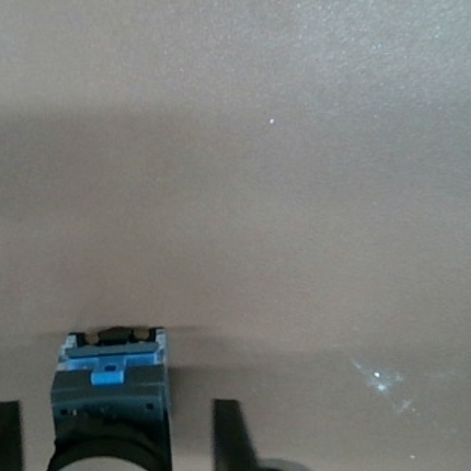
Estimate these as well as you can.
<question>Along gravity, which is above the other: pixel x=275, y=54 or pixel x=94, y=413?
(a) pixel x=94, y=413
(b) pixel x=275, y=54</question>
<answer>a</answer>
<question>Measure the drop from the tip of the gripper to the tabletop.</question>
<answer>0.021 m</answer>
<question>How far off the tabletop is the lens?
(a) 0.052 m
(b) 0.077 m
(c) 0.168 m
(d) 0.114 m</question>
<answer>c</answer>
